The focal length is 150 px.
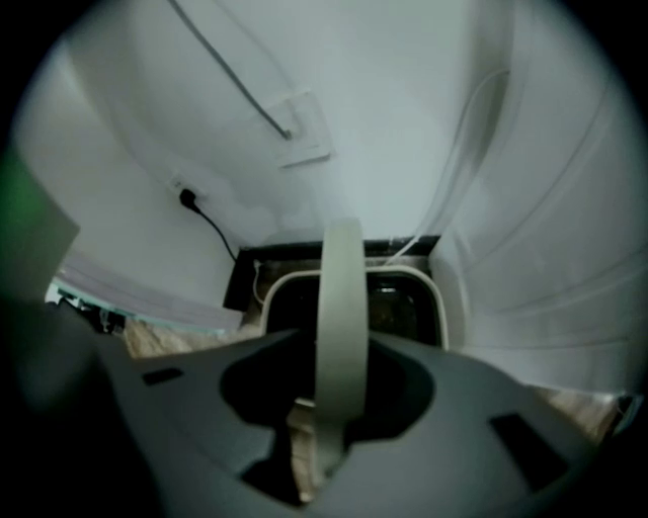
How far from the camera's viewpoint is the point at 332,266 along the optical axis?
96 millimetres

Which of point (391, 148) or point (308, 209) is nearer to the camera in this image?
point (391, 148)

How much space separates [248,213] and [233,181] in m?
0.090

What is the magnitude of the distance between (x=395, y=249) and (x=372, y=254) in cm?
6.3

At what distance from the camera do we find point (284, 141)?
0.169 m

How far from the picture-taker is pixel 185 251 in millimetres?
307

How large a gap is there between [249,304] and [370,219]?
470mm

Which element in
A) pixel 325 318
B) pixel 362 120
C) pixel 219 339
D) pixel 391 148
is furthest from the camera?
pixel 219 339

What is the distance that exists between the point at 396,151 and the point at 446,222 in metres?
0.188

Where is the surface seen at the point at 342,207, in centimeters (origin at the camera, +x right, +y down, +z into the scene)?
(2.9, -9.1, 27.4)

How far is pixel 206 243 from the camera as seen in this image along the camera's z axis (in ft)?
1.184

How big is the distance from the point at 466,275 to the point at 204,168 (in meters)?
0.481

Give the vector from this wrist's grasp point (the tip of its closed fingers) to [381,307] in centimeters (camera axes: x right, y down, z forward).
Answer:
(14.2, 7.3, 25.3)

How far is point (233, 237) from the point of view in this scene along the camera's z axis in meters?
0.415

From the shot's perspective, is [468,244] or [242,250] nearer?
[468,244]

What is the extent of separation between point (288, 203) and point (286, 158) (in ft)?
0.316

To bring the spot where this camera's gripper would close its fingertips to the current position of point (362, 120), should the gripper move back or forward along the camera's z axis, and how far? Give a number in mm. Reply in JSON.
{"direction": "forward", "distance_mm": 32}

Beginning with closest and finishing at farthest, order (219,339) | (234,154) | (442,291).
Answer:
(234,154), (442,291), (219,339)

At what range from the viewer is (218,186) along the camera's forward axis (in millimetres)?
243

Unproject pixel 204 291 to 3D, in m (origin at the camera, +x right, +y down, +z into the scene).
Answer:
(-0.346, 0.099, 0.356)

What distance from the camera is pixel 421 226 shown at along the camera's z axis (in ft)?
0.935

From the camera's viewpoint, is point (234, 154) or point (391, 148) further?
point (234, 154)

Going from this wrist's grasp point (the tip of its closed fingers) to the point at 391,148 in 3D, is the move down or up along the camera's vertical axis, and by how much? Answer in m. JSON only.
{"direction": "up", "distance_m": 0.193}

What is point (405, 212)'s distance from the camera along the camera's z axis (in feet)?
0.858

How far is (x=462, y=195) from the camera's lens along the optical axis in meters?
0.194

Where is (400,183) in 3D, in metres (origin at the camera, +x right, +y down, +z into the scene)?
(0.113, -0.113, 0.209)

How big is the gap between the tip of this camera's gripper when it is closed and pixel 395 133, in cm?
22.4
